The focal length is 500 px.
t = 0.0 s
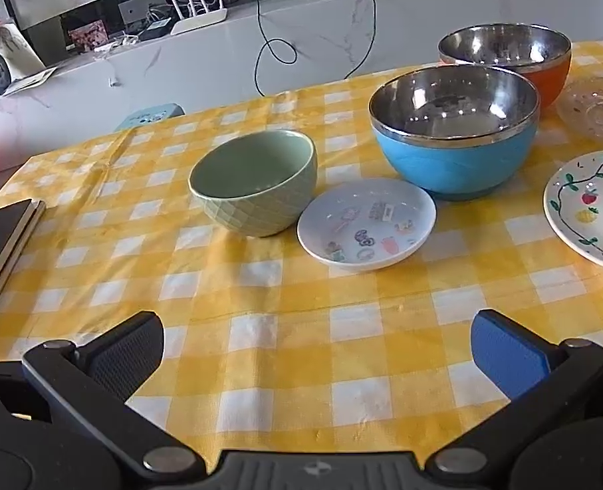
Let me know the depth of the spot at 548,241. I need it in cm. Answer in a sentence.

The distance from the camera to the spot at 548,241 comes out to 30.1 centimeters.

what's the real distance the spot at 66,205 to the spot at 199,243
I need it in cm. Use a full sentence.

The distance separating the spot at 66,205 and the spot at 199,243 is roughly 21.1 centimeters.

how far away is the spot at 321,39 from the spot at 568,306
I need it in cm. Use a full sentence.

The distance from the spot at 568,306 to the spot at 321,39 is 142.1 centimeters.

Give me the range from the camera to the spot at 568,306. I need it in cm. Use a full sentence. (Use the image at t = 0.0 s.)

The range from the camera to the spot at 568,306 is 25.8 centimeters.

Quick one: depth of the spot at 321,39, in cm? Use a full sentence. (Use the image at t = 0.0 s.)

From where the picture was taken, the spot at 321,39 is about 149.5 centimeters away.

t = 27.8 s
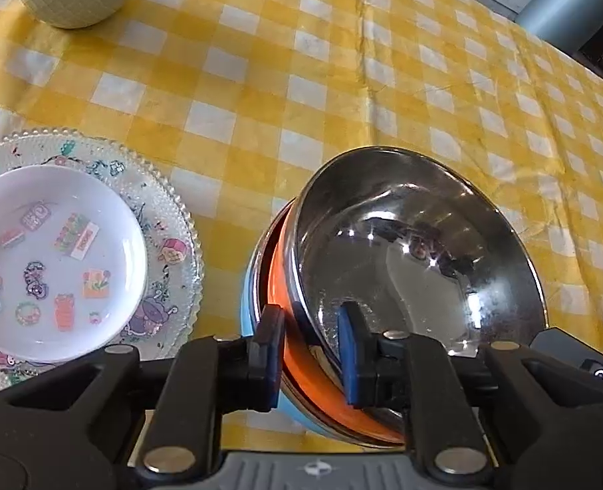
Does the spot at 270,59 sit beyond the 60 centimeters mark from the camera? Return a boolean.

False

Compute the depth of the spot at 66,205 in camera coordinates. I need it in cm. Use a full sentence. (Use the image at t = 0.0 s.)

The distance from the camera to the spot at 66,205 is 50.0 centimeters.

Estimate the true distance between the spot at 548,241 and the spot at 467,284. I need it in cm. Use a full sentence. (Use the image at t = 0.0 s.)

A string stretched from the spot at 548,241 to the spot at 467,284 would measure 6.8 centimeters.

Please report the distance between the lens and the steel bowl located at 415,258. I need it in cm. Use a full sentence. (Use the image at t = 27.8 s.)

By my estimate, the steel bowl located at 415,258 is 21.1 centimeters from the camera.

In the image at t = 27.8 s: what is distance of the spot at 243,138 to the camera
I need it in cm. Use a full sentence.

Measured from the camera, the spot at 243,138 is 31.1 centimeters away.

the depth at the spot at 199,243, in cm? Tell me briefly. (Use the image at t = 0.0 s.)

The spot at 199,243 sits 39.0 centimeters from the camera.

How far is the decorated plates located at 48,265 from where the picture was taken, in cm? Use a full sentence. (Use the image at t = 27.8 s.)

From where the picture was taken, the decorated plates located at 48,265 are about 21.4 centimeters away.

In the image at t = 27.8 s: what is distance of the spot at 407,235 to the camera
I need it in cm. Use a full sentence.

The range from the camera to the spot at 407,235 is 21.2 centimeters.

